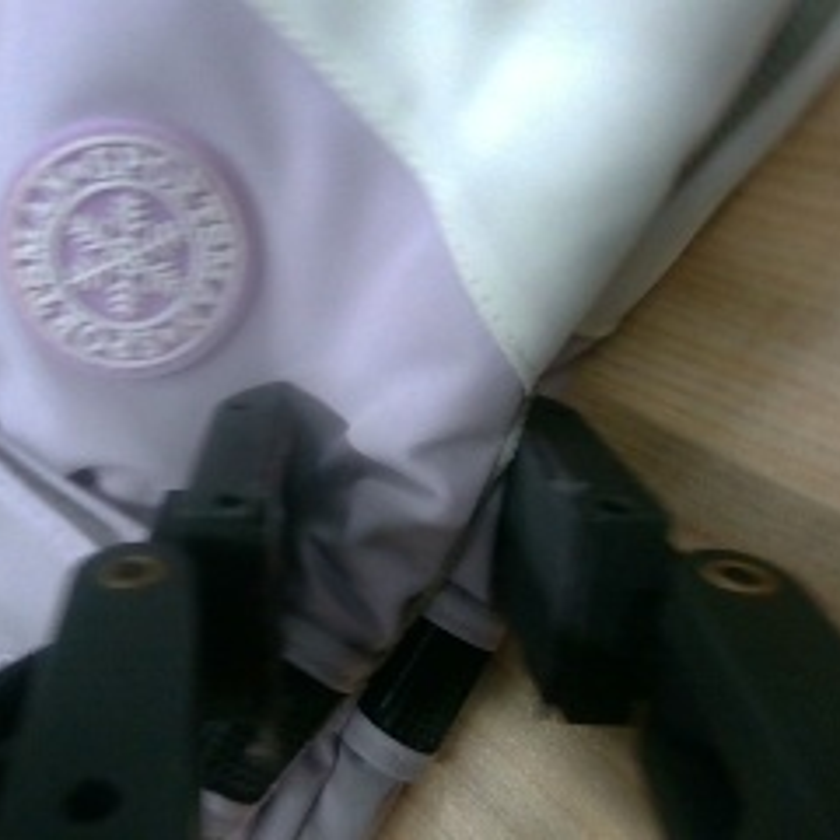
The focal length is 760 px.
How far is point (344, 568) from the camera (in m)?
0.091
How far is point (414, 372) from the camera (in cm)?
8.8
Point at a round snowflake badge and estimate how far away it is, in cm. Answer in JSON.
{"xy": [127, 236], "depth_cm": 9.5}
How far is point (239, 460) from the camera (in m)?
0.083
